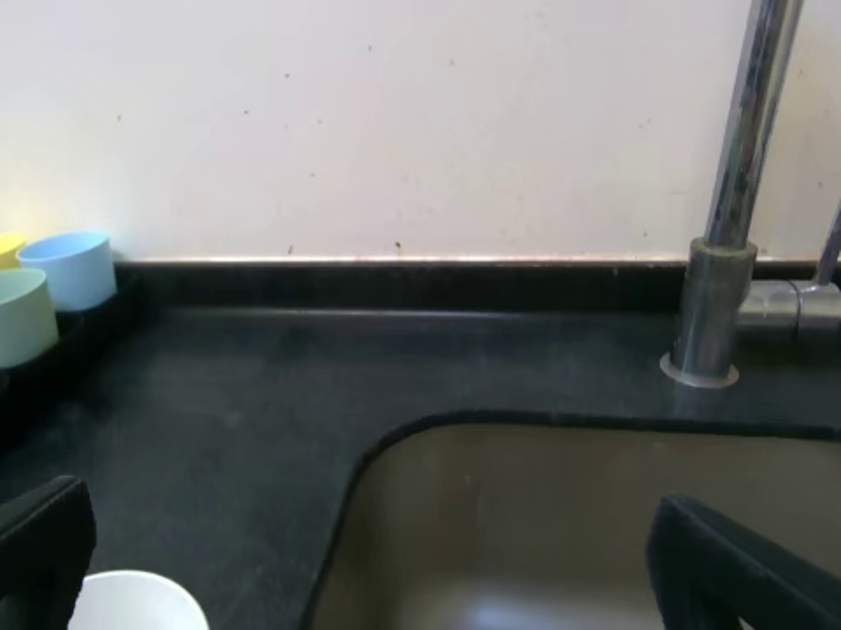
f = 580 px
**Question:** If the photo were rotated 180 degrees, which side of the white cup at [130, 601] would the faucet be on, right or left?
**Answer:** Left.

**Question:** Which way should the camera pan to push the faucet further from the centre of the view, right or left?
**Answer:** Left.

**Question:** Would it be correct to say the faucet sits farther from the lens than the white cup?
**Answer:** Yes.

